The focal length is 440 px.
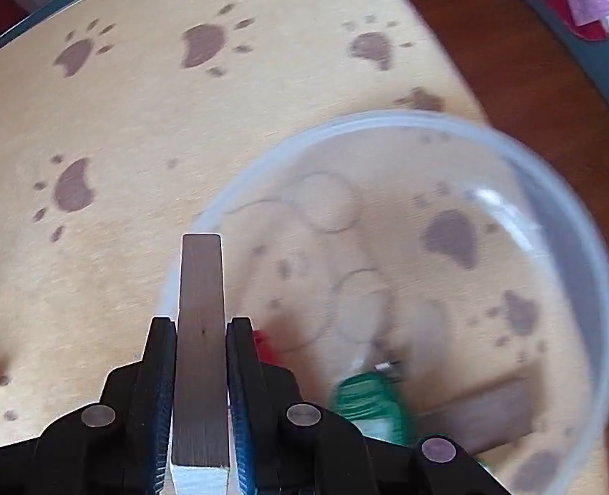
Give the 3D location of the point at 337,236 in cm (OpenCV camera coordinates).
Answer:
(1.8, -0.6, 24.0)

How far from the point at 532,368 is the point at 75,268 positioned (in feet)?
0.927

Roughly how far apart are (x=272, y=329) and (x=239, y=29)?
21.7cm

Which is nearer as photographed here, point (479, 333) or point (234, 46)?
point (479, 333)

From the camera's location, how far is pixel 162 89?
0.961ft

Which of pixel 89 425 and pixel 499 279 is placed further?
pixel 499 279

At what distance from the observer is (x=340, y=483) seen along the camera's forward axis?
6.7cm

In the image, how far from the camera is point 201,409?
9.9 centimetres

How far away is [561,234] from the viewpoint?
0.199 m

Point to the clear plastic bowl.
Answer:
(582,213)

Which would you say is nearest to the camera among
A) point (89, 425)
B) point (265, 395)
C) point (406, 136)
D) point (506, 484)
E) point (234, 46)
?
point (89, 425)

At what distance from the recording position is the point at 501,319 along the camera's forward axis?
21.1 centimetres

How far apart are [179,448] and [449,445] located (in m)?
0.060

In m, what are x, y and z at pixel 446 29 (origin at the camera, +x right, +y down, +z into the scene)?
(0.428, -0.586, 1.089)

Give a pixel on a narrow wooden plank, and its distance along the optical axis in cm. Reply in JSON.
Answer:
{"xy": [200, 342], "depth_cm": 11.1}

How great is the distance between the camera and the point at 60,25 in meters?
0.348

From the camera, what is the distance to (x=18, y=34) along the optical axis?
36.7 centimetres

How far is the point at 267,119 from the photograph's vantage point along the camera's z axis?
0.883 ft

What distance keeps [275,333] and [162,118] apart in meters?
0.168
